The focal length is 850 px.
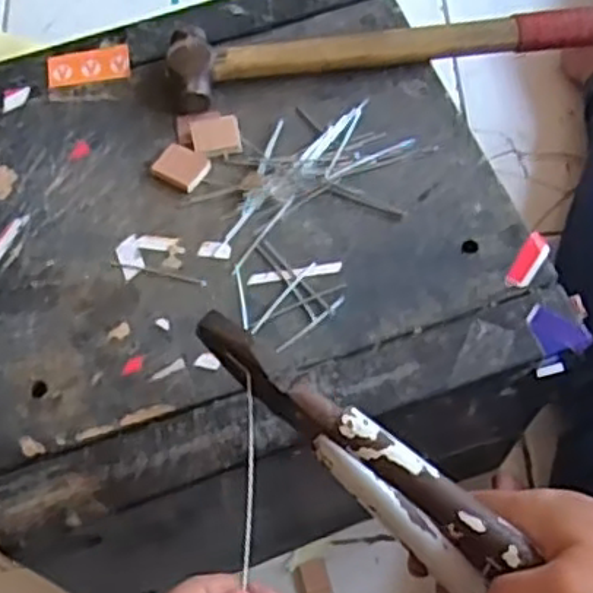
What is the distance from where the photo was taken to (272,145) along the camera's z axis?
44.6 cm

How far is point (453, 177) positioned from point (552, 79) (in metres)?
0.34

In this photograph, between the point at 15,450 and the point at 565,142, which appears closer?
the point at 15,450

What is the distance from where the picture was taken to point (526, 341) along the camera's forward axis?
391 mm

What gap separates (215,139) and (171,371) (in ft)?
0.43

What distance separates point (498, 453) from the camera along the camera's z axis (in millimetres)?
540

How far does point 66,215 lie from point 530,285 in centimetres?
23.3

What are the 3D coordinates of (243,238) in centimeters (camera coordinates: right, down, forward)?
(-2.7, -2.9, 42.3)

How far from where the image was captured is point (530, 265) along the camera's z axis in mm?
408

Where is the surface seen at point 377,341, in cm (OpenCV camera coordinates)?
(3.8, 2.1, 39.4)

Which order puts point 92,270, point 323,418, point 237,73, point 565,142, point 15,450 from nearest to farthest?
point 323,418
point 15,450
point 92,270
point 237,73
point 565,142

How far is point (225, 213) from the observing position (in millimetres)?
429

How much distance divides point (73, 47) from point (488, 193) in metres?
0.25

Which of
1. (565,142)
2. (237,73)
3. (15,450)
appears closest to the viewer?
(15,450)

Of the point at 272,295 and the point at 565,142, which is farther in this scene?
the point at 565,142

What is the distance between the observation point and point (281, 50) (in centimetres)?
46.2

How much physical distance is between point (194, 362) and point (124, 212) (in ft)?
0.31

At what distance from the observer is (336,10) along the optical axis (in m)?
0.49

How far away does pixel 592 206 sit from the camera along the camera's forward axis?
58.7 cm

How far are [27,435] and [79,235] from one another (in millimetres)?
107

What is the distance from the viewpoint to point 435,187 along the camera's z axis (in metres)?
0.43

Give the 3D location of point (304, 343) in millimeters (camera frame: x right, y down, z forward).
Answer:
(4, 22, 395)

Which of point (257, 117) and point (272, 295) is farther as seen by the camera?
point (257, 117)
